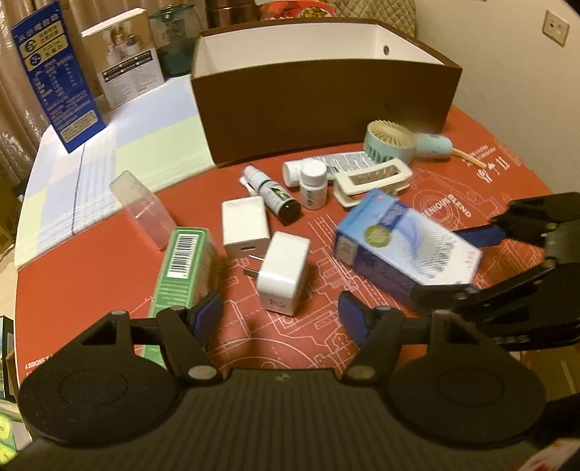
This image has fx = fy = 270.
1. Can you see whether point (98, 206) or point (438, 330) is farther from the camera?
Options: point (438, 330) | point (98, 206)
point (98, 206)
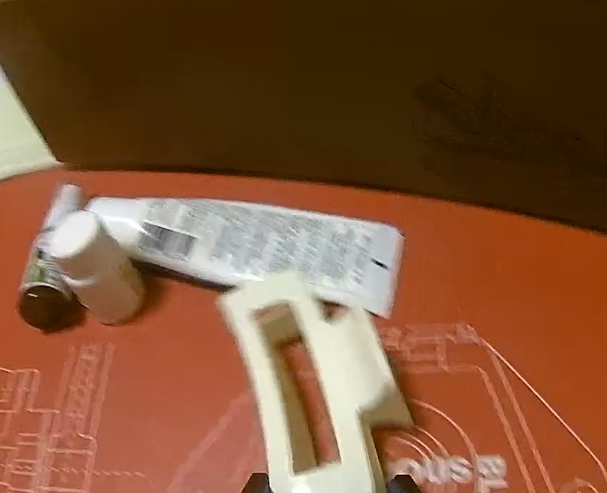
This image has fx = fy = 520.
2. Can you see whether point (354, 250) or point (103, 476) is farther from the camera?
Options: point (354, 250) | point (103, 476)
point (354, 250)
